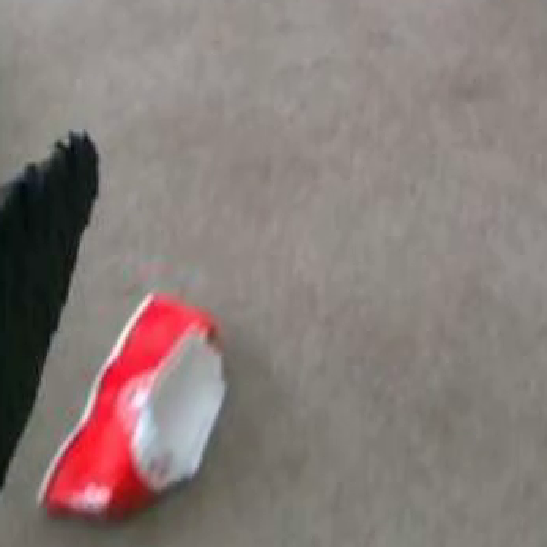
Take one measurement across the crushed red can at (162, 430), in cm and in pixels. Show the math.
True size ~ 10.4 cm
Opposite edges: (89, 392), (204, 452)
Size in pixels = sqrt((204 - 89)**2 + (452 - 392)**2) = 130 px
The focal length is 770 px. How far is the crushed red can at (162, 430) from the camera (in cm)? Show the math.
Distance from the camera = focal length * true size / size in pixels = 770 * 10.4 / 130 = 61.6 cm
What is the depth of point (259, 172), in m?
0.823
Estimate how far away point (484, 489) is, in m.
0.616
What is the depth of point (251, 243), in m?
0.762
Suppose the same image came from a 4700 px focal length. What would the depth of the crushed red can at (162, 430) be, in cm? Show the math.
Distance from the camera = focal length * true size / size in pixels = 4700 * 10.4 / 130 = 376.0 cm
